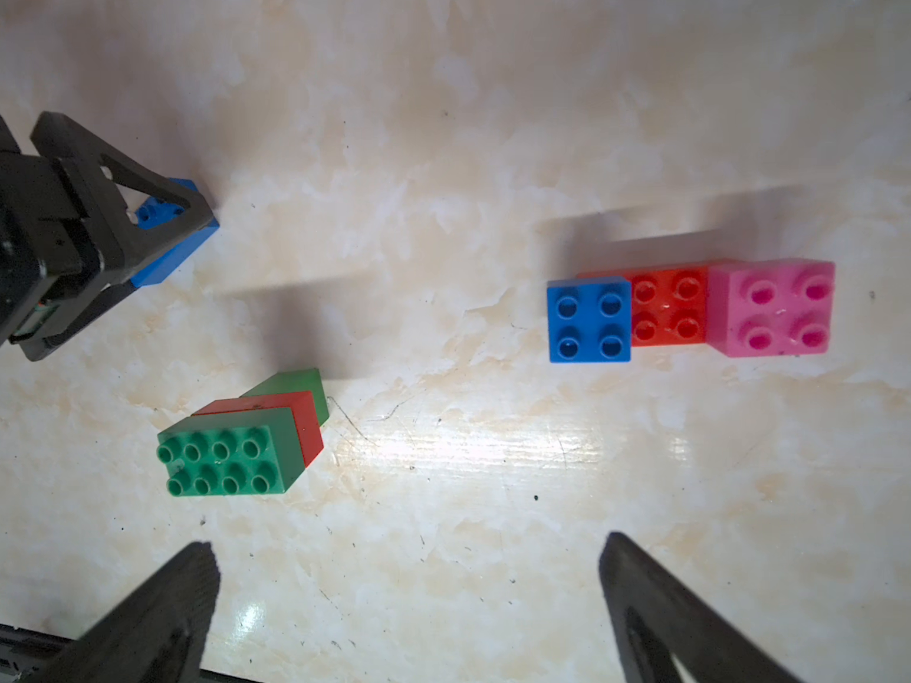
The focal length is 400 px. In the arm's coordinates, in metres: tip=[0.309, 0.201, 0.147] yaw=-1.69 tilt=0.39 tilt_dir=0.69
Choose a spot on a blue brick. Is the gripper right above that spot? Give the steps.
Blue brick: at (588, 306)
Where the gripper would land: (480, 384)
Gap right in the image ≈ 0.048 m
Gap up in the image ≈ 0.048 m
Image right, in the arm's axes = (cos(yaw), sin(yaw)) = (cos(-1.69), sin(-1.69)) = (-0.119, -0.993)
Image up, in the arm's axes = (-sin(yaw), cos(yaw)) = (0.993, -0.119)
Move = gap right × image right + gap up × image up = 0.048 × (-0.119, -0.993) + 0.048 × (0.993, -0.119) = (0.042, -0.053) m
New position = tip + move = (0.309, 0.201) + (0.042, -0.053) = (0.351, 0.148) m
Distance to move = √(0.042² + (-0.053)²) = 0.068 m
Lined up (within 0.02 m)? 0.068 ≥ 0.02, so no
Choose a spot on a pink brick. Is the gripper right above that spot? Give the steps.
Pink brick: at (769, 298)
Where the gripper would land: (480, 384)
Gap right in the image ≈ 0.108 m
Gap up in the image ≈ 0.053 m
Image right, in the arm's axes = (cos(yaw), sin(yaw)) = (cos(-1.69), sin(-1.69)) = (-0.119, -0.993)
Image up, in the arm's axes = (-sin(yaw), cos(yaw)) = (0.993, -0.119)
Move = gap right × image right + gap up × image up = 0.108 × (-0.119, -0.993) + 0.053 × (0.993, -0.119) = (0.040, -0.114) m
New position = tip + move = (0.309, 0.201) + (0.040, -0.114) = (0.349, 0.087) m
Distance to move = √(0.040² + (-0.114)²) = 0.121 m
Lined up (within 0.02 m)? 0.121 ≥ 0.02, so no
